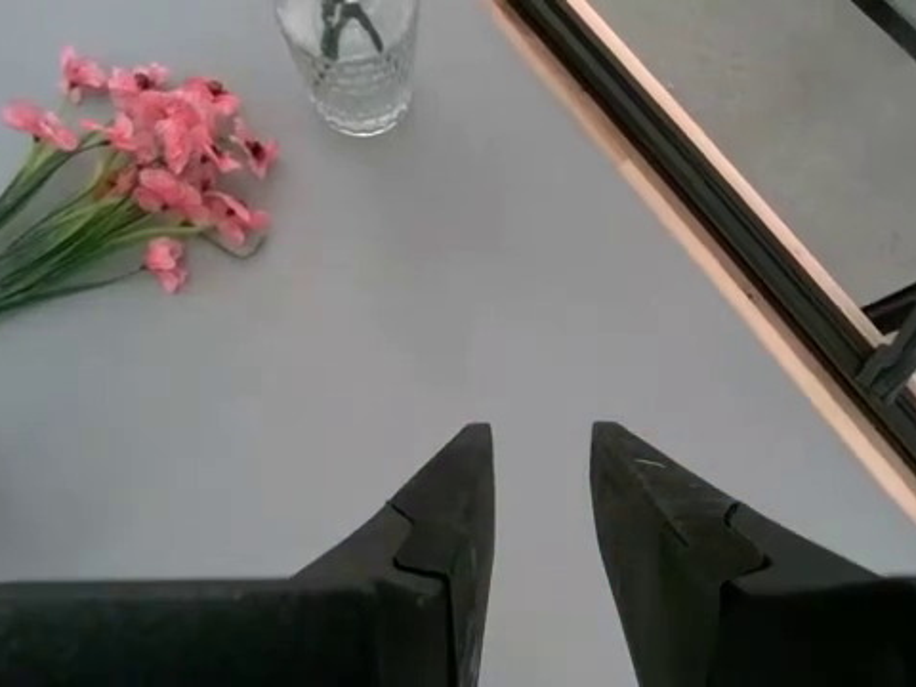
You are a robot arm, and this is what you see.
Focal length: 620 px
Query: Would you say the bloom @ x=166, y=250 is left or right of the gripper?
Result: Left.
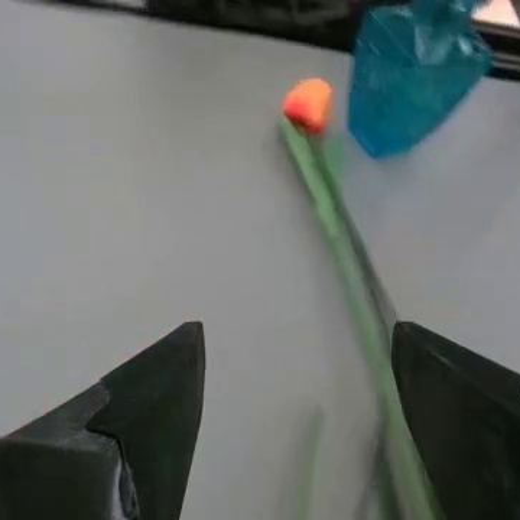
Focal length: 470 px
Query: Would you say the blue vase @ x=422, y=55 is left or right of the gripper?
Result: Right.
